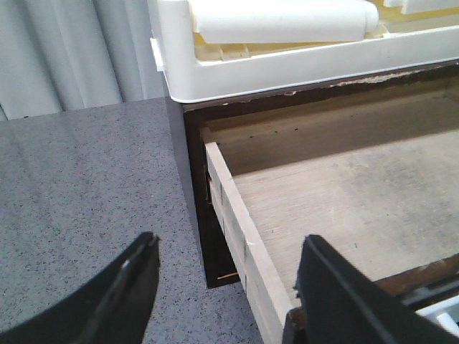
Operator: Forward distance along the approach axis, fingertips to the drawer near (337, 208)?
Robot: 6.3 in.
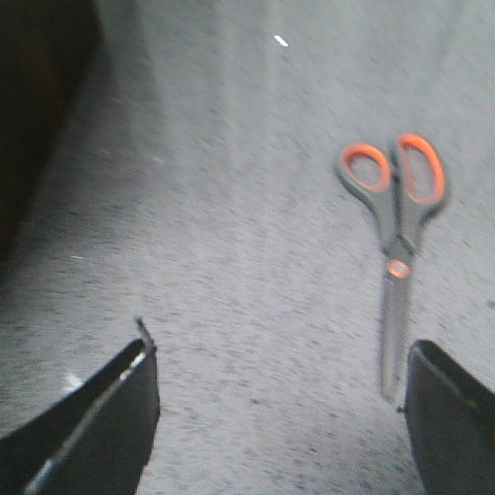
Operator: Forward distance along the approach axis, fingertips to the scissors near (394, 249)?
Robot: 8.0 in.
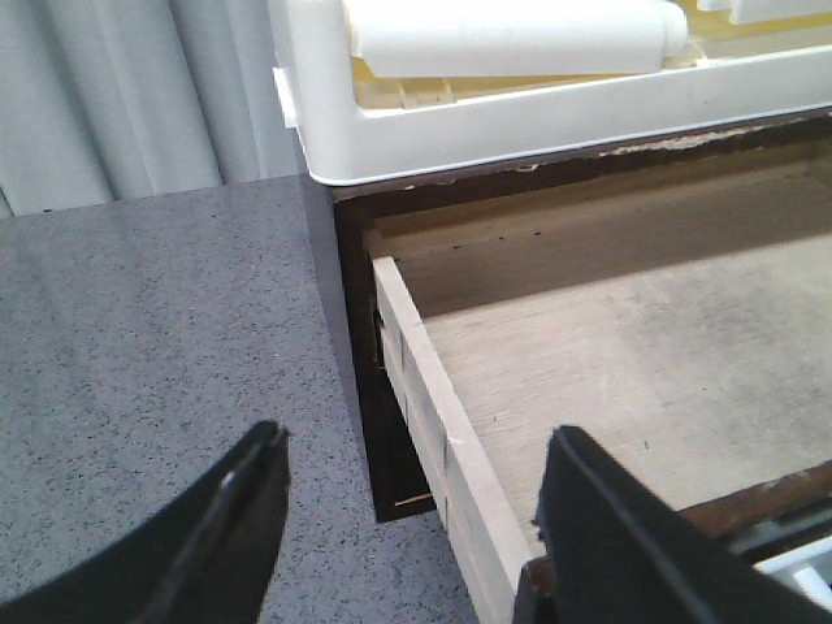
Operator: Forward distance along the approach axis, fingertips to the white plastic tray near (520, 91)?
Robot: 7.0 in.
